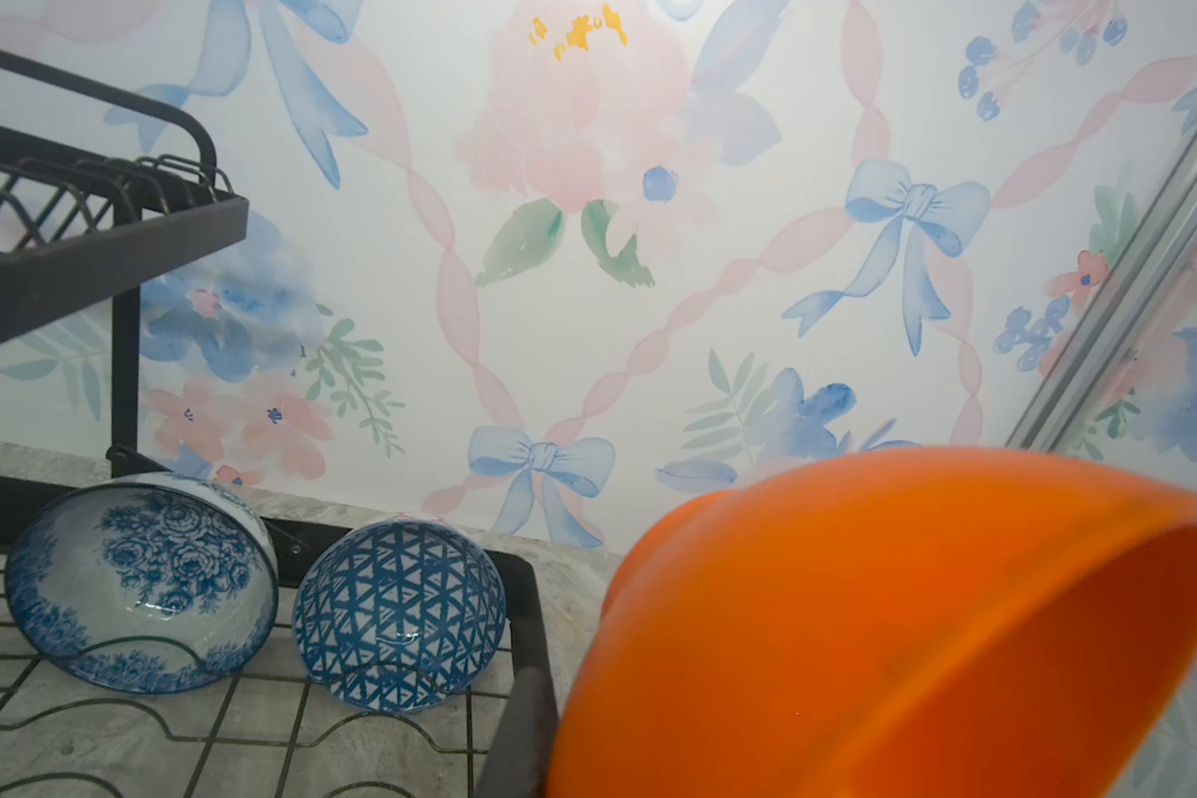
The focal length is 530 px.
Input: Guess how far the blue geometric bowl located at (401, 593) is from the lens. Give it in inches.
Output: 13.8in
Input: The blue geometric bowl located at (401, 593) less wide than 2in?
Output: no
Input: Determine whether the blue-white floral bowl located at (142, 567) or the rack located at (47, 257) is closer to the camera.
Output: the rack
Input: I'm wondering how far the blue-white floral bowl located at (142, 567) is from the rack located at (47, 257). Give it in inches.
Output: 9.6in
